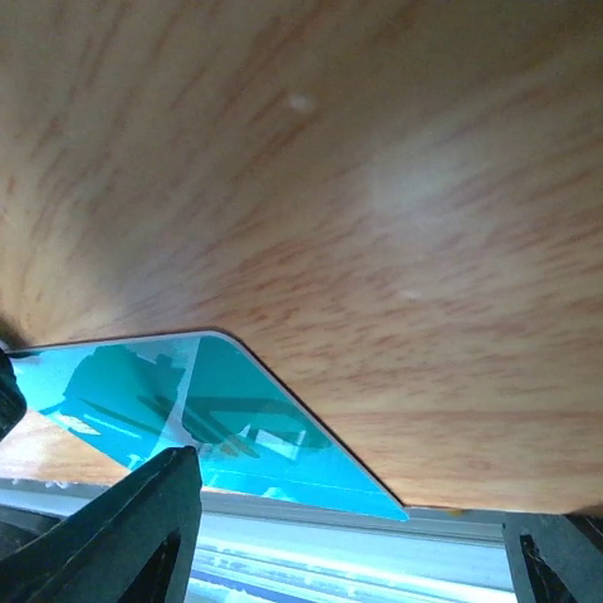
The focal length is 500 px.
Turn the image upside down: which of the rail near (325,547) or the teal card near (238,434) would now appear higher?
the rail

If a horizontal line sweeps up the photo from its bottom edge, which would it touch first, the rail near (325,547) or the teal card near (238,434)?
the rail

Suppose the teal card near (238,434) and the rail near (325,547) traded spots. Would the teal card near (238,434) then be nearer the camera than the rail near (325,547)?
no

